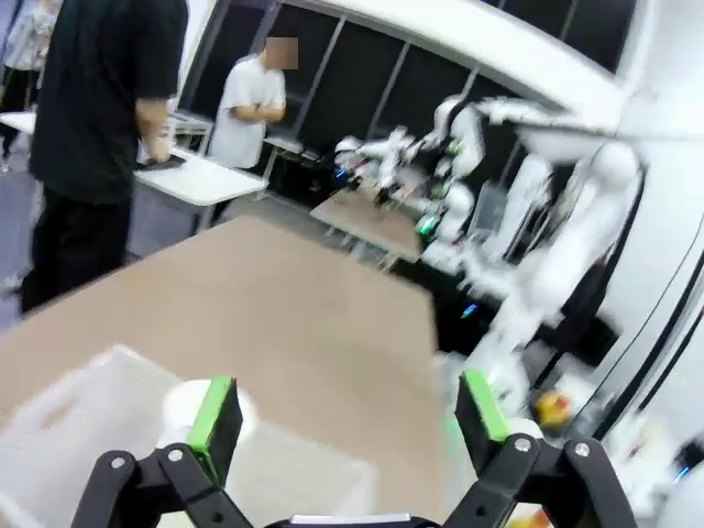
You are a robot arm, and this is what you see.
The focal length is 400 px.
shallower of point (413, 89) and point (24, 144) = point (24, 144)
camera range to point (450, 222) (feet) = 6.6
viewer distance to point (492, 190) (feet) = 8.7
